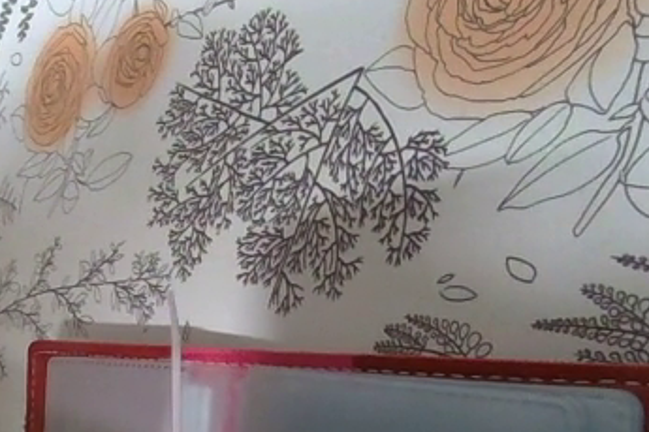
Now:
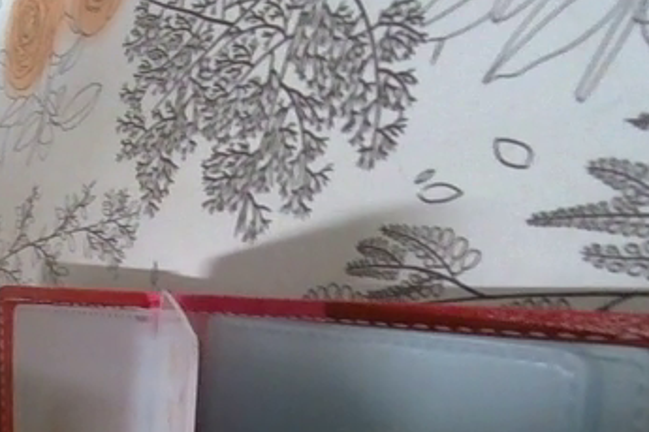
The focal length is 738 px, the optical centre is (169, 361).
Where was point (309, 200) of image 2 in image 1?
[340, 284]
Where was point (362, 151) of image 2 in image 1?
[390, 250]
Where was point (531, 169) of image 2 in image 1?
[535, 285]
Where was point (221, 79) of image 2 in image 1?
[256, 169]
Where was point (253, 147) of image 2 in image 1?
[287, 232]
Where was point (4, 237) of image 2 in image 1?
[21, 281]
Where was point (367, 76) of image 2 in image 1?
[396, 188]
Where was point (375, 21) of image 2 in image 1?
[403, 144]
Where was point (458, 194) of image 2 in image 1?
[473, 296]
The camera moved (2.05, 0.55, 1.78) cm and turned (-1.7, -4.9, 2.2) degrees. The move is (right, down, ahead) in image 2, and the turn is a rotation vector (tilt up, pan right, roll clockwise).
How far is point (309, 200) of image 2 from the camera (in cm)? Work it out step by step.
Match in image 1: (340, 284)
Lens distortion: small
Corrected for the turn = (340, 284) rotated by (1.7, 4.9, -2.2) degrees = (405, 252)
Parallax in x = 405 - 309 = 96 px
Pixels from centre = 405 - 169 = 236 px
Depth = (focal length * move right - pixels from centre * move ahead) / parallax = (738 * 2.05 - 236 * 1.78) / 96 = (1512.9 - 420.08) / 96 = 1092.82 / 96 = 11.4 cm
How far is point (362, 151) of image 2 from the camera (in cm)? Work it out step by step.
Match in image 1: (390, 250)
Lens distortion: small
Corrected for the turn = (390, 250) rotated by (1.7, 4.9, -2.2) degrees = (457, 214)
Parallax in x = 457 - 362 = 95 px
Pixels from centre = 457 - 169 = 288 px
Depth = (focal length * move right - pixels from centre * move ahead) / parallax = (738 * 2.05 - 288 * 1.78) / 95 = (1512.9 - 512.64) / 95 = 1000.26 / 95 = 10.5 cm
